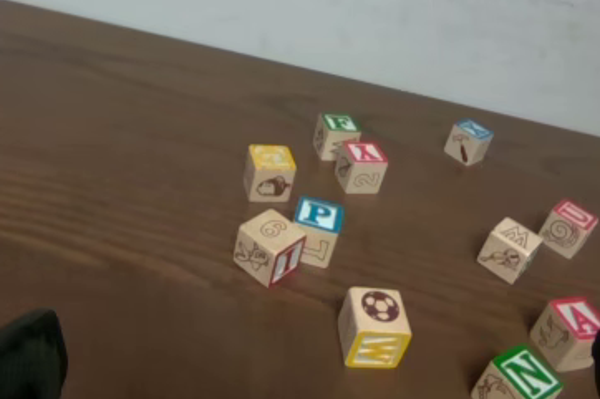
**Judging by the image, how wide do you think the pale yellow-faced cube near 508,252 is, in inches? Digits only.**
1.2

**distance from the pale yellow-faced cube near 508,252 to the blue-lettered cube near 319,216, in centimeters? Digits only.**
13.5

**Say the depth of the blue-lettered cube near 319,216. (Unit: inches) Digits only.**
13.5

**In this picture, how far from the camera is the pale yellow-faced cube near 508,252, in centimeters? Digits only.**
36.9

